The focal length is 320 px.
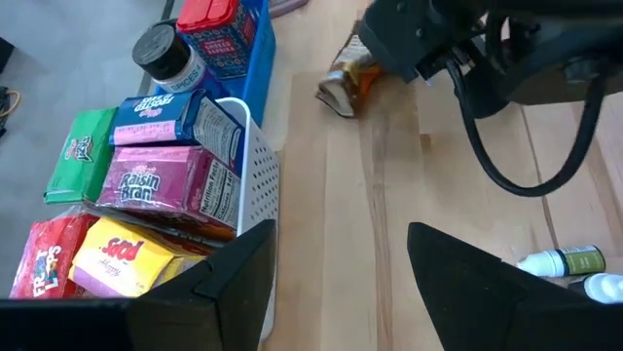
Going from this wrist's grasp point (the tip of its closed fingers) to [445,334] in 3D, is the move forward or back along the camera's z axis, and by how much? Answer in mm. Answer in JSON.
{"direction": "back", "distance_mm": 27}

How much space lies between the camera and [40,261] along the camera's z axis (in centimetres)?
19.0

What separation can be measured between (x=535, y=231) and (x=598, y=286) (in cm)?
5.3

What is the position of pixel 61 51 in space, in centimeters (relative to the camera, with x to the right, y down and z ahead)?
(-178.3, -89.8, 220.2)

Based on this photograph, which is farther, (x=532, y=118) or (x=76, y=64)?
(x=76, y=64)

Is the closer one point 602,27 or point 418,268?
point 418,268

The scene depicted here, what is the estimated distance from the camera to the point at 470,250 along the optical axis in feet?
0.27

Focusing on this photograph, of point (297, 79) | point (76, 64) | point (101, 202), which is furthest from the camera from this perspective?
point (76, 64)

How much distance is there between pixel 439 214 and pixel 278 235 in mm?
140

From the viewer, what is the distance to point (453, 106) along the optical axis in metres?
0.29

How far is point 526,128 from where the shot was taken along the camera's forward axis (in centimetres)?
26.1

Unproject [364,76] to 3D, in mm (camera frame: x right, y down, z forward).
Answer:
(48, -98, 303)

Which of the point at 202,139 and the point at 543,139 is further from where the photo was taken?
the point at 543,139

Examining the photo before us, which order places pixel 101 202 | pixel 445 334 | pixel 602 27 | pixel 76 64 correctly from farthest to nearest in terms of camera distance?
pixel 76 64 > pixel 101 202 > pixel 602 27 > pixel 445 334

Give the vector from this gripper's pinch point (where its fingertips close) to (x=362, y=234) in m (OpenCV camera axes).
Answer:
(0.031, 0.028, 0.158)

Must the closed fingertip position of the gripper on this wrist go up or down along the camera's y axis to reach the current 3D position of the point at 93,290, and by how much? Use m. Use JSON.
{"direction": "down", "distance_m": 0.042}

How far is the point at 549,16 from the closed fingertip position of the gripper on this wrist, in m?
0.12

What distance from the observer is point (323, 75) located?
1.134ft

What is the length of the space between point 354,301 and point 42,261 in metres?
0.21

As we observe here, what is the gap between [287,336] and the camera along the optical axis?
0.25m

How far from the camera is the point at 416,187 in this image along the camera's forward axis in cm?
26.9

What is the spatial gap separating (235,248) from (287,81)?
0.30 metres

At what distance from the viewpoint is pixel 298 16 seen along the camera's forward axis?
0.40 m

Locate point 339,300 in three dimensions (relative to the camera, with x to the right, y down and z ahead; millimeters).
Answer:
(20, 98, 253)

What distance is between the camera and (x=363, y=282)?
0.25 meters

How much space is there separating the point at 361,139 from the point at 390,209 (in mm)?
74

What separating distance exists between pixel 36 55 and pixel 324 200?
9.816ft
